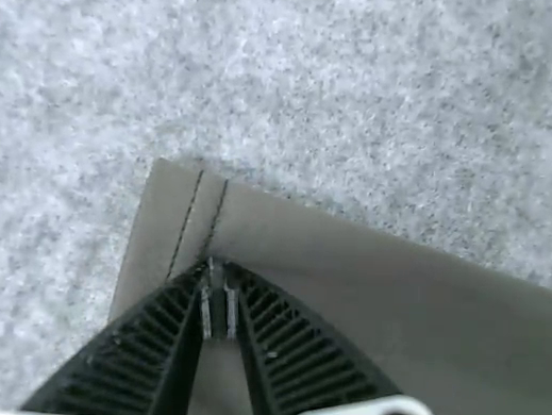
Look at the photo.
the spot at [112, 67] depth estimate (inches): 5
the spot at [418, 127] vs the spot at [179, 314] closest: spot at [179, 314]
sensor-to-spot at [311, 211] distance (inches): 5
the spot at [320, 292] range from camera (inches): 5
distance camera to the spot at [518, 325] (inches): 5
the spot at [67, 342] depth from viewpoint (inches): 5
